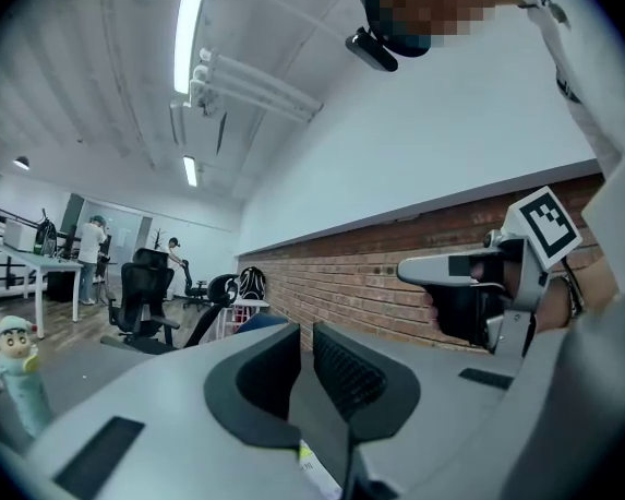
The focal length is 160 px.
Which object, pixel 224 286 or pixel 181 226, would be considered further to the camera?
pixel 181 226

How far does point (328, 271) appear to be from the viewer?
112.4cm

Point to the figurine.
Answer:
[15,373]

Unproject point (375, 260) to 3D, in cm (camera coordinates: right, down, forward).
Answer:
(32.6, 5.5, 82.7)

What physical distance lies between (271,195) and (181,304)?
12.304 ft

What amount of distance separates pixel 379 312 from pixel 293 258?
3.309ft

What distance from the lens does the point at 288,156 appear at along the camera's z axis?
199.0cm

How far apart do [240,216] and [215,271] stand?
1.78 metres

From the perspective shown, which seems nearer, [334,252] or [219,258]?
[334,252]

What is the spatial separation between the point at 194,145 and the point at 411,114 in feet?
9.45

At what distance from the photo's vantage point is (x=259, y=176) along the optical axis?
11.333 ft

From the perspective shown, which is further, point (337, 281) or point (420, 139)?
point (337, 281)

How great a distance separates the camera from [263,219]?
7.705ft

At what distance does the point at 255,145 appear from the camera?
2526 mm

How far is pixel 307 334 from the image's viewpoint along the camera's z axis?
1.18 m

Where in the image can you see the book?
(317, 471)

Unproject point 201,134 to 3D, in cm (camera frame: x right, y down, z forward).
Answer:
(-156.5, -161.4, 176.0)

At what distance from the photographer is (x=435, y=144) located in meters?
0.49

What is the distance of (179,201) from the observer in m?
3.76
